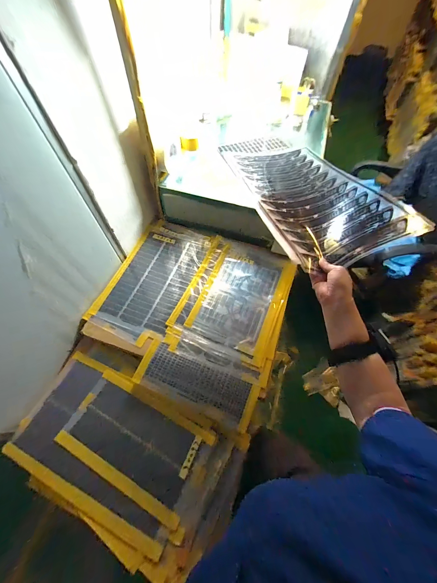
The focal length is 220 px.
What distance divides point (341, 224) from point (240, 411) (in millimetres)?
610

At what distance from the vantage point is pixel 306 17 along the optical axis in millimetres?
1108

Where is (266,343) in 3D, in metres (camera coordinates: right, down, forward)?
(0.172, 0.184, 0.799)

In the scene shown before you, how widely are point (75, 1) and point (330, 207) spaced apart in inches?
29.13

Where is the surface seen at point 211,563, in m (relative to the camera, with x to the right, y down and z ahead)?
(-0.017, 0.707, 0.584)

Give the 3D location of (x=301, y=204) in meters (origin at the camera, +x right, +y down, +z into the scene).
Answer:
(0.226, -0.236, 0.613)

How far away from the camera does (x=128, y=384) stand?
756 millimetres

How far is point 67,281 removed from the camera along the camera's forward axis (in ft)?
2.47

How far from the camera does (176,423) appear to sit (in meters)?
0.72

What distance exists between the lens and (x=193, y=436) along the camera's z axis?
2.347ft

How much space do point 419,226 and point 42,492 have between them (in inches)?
66.44

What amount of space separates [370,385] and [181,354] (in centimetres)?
56.2

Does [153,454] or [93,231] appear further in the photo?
[93,231]

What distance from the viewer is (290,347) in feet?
4.43

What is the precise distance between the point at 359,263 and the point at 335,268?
1299mm

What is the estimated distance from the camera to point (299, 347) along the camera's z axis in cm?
134.6

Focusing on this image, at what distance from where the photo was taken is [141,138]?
0.77 meters

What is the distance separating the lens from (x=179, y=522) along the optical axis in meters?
0.62

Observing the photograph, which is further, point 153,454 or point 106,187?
point 106,187

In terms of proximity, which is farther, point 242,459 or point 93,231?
point 93,231

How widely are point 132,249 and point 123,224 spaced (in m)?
0.13

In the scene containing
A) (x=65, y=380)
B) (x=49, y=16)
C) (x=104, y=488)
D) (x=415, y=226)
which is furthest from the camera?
(x=415, y=226)

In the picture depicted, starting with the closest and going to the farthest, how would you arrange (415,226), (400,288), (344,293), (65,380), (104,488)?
(344,293) < (104,488) < (65,380) < (415,226) < (400,288)
